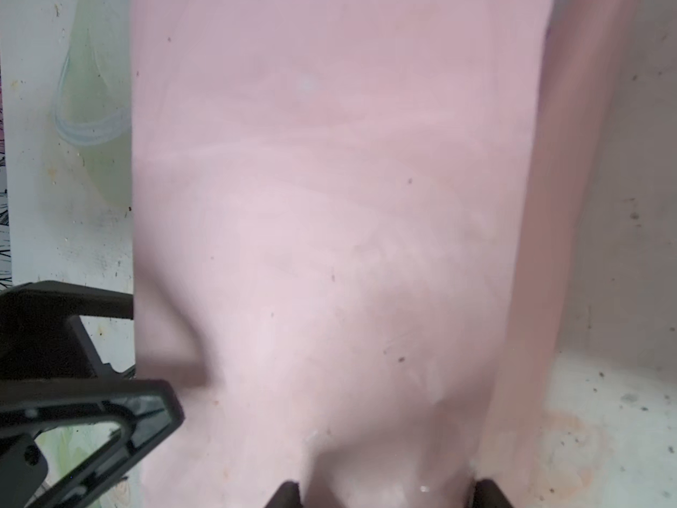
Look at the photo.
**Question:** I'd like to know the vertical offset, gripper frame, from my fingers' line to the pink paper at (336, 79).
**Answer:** Nudge it 9 centimeters up.

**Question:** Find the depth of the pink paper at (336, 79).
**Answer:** The depth is 8 centimeters.

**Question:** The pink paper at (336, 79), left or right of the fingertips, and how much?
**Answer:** Approximately 1 centimeter to the left.

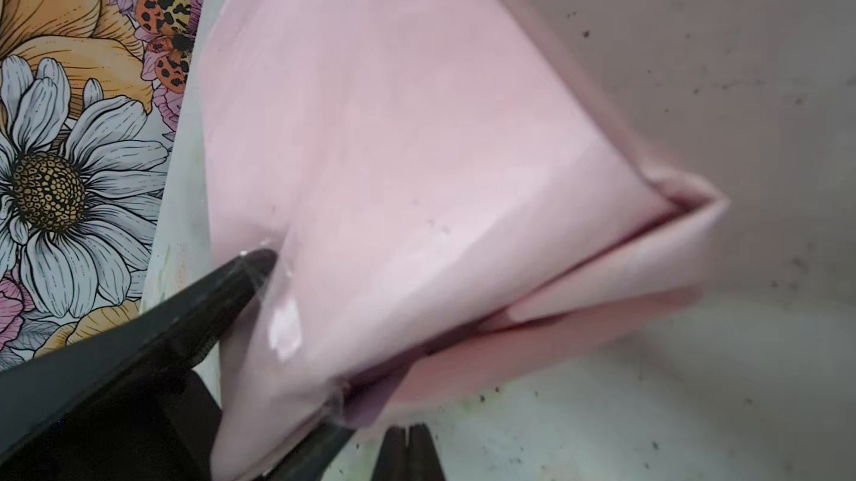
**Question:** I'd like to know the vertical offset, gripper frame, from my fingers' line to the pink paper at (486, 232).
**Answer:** Nudge it 6 centimeters up.

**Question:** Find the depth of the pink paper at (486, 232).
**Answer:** The depth is 5 centimeters.

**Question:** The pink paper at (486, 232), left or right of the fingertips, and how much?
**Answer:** Approximately 1 centimeter to the right.

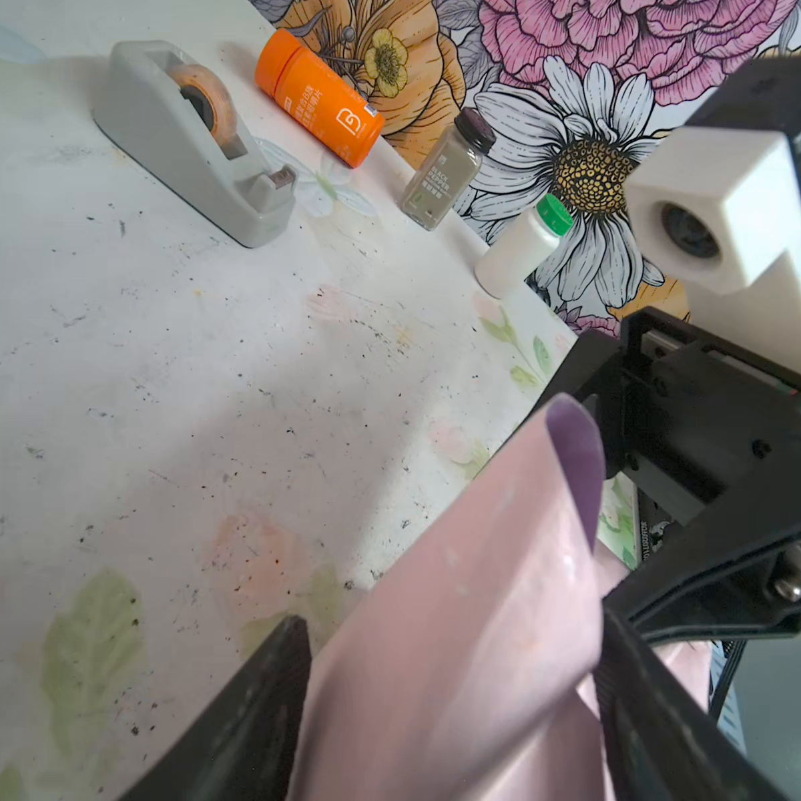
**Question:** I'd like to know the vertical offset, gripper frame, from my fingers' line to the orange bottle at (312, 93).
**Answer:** Nudge it 13 centimeters up.

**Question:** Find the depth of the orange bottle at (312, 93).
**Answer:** The depth is 40 centimeters.

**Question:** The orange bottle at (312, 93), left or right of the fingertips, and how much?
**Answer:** Approximately 12 centimeters to the left.

